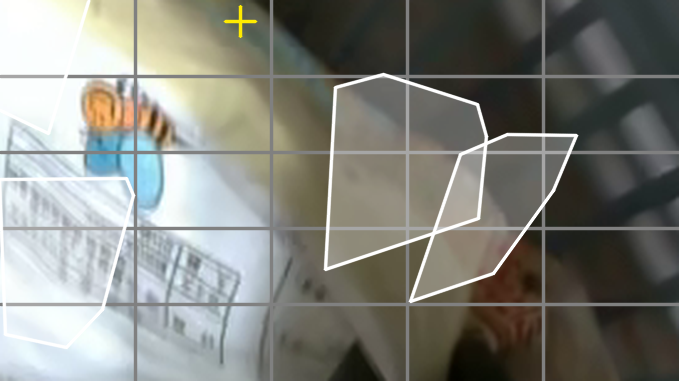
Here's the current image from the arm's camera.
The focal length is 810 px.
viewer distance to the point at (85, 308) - 5 inches
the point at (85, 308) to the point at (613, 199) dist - 9 inches
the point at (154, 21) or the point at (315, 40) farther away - The point at (315, 40)
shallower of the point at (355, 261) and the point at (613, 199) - The point at (355, 261)
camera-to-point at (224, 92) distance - 4 inches
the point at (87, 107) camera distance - 4 inches
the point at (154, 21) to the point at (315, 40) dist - 11 inches
